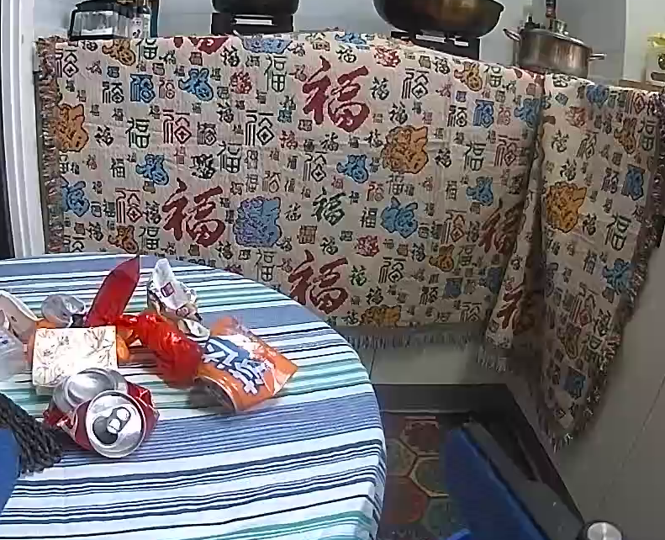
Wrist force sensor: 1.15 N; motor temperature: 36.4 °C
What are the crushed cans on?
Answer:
the round table
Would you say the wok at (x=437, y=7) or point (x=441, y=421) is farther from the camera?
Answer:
point (x=441, y=421)
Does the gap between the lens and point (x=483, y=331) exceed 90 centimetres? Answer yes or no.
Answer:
yes
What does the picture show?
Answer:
Crushed cans and wrappers lie on a round table with a striped cloth, in front of a kitchen counter draped with a patterned fringed cloth.
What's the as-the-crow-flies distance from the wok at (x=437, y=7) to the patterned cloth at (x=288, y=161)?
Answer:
51.8 centimetres
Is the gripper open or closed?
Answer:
The gripper looks open.
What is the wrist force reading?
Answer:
1.15 N
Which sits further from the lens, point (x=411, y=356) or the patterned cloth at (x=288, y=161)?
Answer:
point (x=411, y=356)
